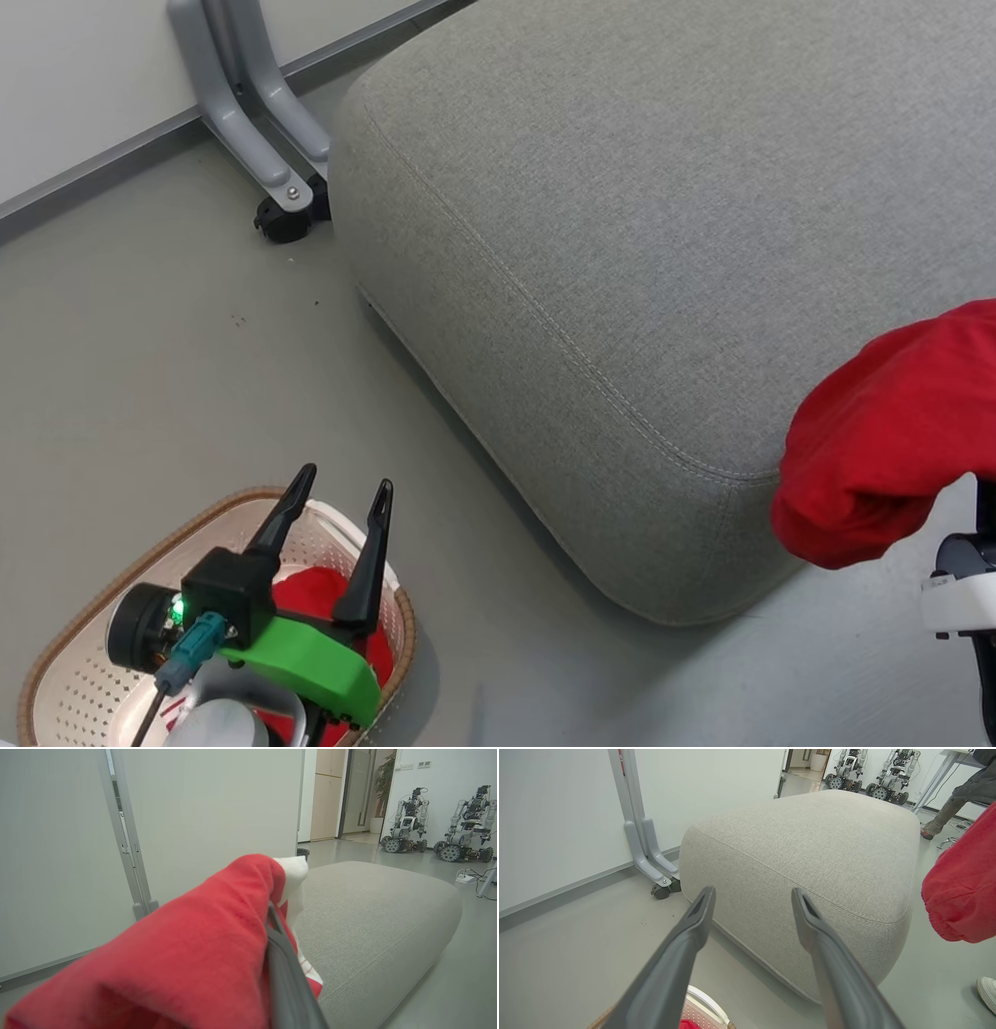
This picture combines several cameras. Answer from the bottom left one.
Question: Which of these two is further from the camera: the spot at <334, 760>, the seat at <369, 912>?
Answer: The spot at <334, 760>

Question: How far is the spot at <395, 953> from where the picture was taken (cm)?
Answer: 42.1 centimeters

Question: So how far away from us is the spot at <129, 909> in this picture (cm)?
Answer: 86.9 centimeters

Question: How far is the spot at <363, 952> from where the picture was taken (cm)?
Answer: 39.0 centimeters

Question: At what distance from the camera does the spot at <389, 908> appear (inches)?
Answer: 20.7 inches

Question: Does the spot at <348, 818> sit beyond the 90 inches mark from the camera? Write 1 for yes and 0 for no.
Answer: 1

